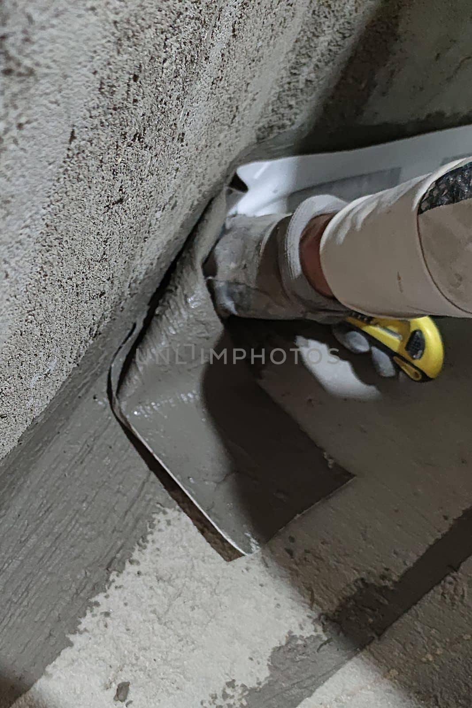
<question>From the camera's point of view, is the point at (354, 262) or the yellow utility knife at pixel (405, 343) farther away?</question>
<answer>the yellow utility knife at pixel (405, 343)</answer>
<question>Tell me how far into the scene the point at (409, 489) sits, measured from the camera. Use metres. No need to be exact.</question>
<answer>approximately 0.63 metres</answer>
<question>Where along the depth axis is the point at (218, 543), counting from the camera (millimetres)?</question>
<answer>approximately 593 millimetres</answer>
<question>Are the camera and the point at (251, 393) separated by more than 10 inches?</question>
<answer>yes</answer>
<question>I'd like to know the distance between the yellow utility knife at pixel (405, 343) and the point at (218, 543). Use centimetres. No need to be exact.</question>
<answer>approximately 25 centimetres</answer>
